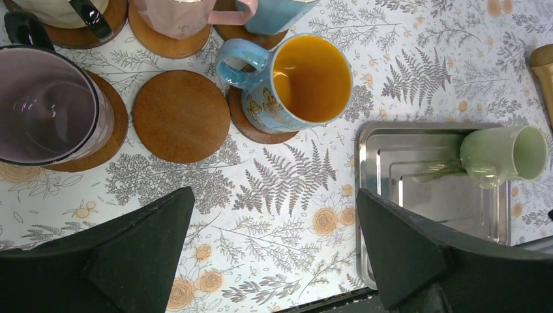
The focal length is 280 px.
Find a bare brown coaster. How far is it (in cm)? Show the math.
Location: (181, 114)
Edges: (133, 116), (229, 116)
Span in the image = 229 − 133 = 96 px
Real span ≈ 10.7 cm
Depth = focal length × real span ÷ span in the image = 280 × 10.7 ÷ 96 = 31.2 cm
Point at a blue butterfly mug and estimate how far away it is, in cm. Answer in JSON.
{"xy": [296, 88], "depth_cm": 35.9}
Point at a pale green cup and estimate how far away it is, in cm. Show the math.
Location: (503, 151)
Edges: (500, 127), (507, 179)
Span in the image = √((507 − 500)² + (179 − 127)²) = 52 px
Real span ≈ 8.6 cm
Depth = focal length × real span ÷ span in the image = 280 × 8.6 ÷ 52 = 46.3 cm
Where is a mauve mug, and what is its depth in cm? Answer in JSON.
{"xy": [56, 112], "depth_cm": 28.1}
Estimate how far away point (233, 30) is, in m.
0.35
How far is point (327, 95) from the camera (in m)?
0.30
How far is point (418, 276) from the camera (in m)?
0.09
